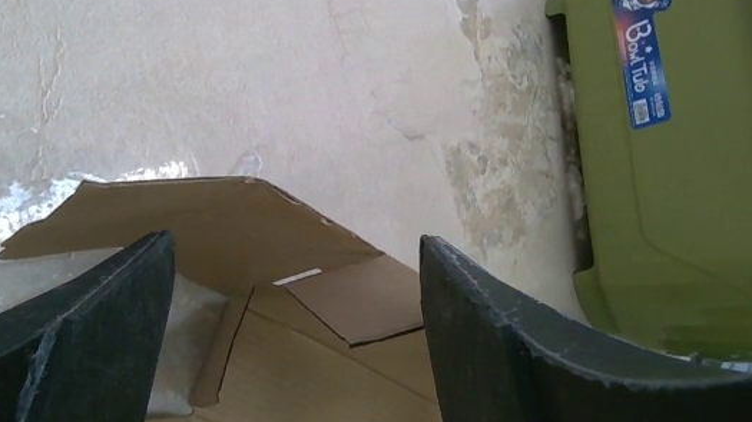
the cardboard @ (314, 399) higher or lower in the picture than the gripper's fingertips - Lower.
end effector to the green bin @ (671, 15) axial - 270 millimeters.
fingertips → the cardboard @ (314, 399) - 148 millimeters.
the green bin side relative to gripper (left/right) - Right.
